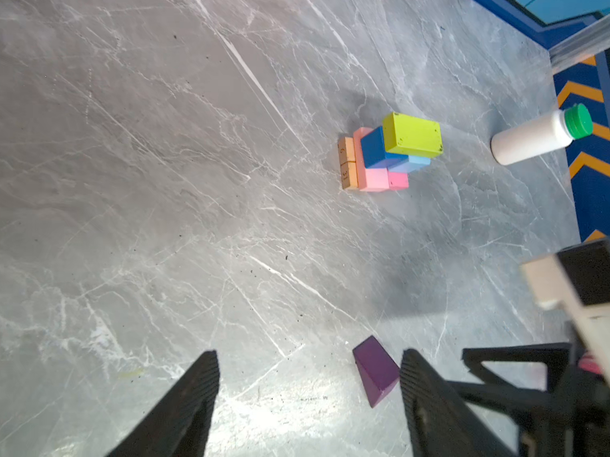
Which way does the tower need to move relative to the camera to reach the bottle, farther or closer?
farther

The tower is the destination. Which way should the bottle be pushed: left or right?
left

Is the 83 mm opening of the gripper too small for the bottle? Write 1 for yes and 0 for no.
0

